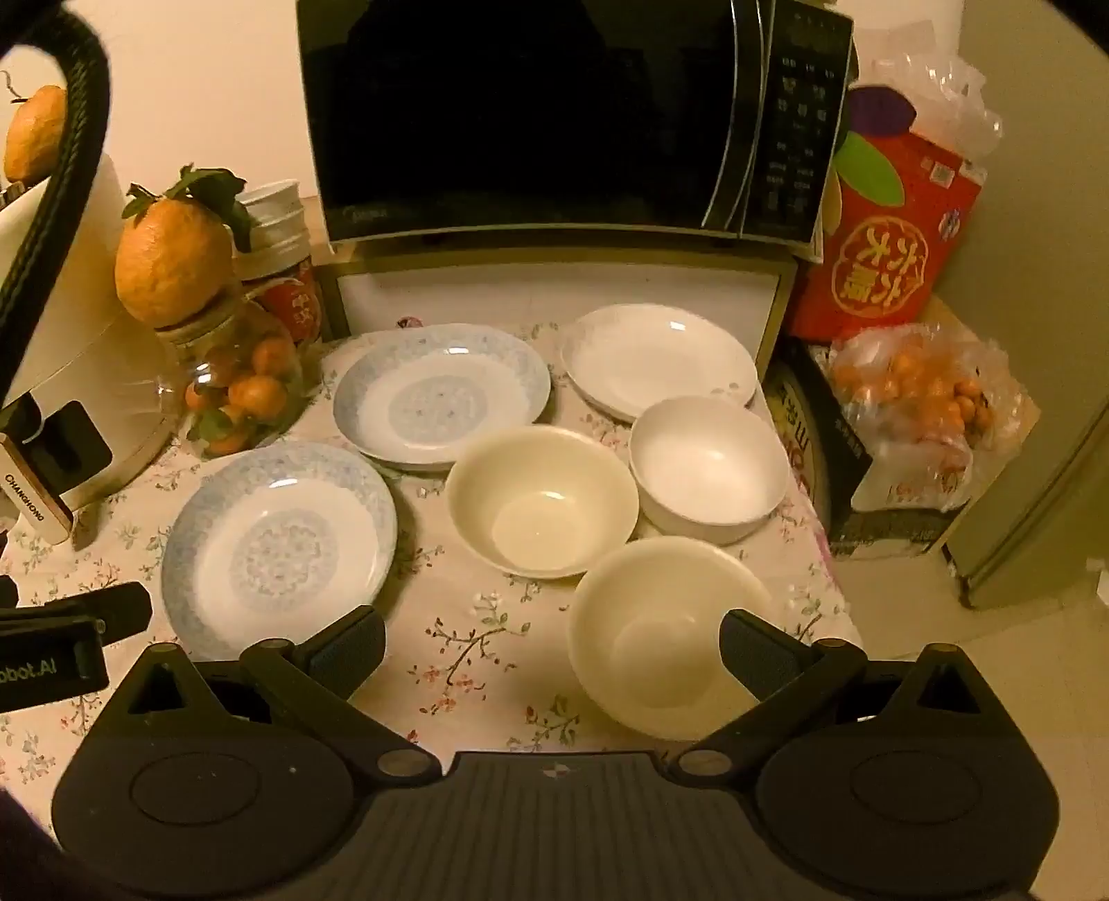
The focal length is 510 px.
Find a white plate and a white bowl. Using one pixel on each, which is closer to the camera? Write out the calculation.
White plate: at (429, 389), depth ≈ 44.7 cm
White bowl: at (540, 502), depth ≈ 36.3 cm
Compare the depths: 36.3 < 44.7
Closer to the camera: white bowl
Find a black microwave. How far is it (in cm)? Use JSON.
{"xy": [452, 114], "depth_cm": 32.4}
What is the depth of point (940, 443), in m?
0.444
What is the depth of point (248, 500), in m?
0.355
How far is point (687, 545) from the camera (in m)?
0.294
